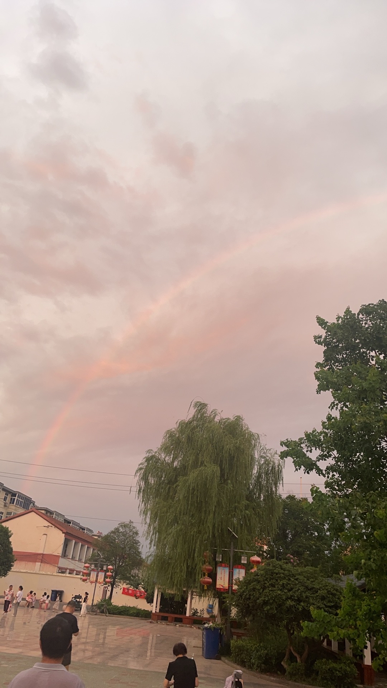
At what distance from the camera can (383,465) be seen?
1139 centimetres

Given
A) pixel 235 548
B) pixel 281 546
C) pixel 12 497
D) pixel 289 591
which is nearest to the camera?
pixel 289 591

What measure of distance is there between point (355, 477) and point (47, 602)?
33.6 metres

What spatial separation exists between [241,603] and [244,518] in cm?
767

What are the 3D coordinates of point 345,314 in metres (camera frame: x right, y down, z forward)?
(4.17, -0.82, 12.99)

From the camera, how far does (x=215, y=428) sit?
23234 mm

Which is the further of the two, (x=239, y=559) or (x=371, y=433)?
(x=239, y=559)

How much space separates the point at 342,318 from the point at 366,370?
202 cm

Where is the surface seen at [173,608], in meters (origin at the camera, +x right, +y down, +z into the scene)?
(-1.45, 18.91, 33.88)

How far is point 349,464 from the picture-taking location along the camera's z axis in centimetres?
1181

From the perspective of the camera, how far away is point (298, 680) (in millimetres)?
12805

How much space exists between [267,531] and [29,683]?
70.5 feet

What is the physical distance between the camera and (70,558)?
54906mm

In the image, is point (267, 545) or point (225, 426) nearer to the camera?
point (225, 426)

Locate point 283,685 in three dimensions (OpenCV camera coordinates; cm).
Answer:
(239, 908, 1258)

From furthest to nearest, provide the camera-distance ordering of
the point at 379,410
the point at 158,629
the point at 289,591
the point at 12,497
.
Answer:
the point at 12,497 > the point at 158,629 > the point at 289,591 > the point at 379,410

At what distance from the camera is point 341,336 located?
42.2 feet

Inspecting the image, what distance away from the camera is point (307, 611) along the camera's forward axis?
1261 cm

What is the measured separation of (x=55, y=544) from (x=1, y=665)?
44711 millimetres

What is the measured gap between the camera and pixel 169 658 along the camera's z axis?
599 inches

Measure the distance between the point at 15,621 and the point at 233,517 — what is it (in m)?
11.3

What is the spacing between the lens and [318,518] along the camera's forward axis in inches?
427

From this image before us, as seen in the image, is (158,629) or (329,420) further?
(158,629)
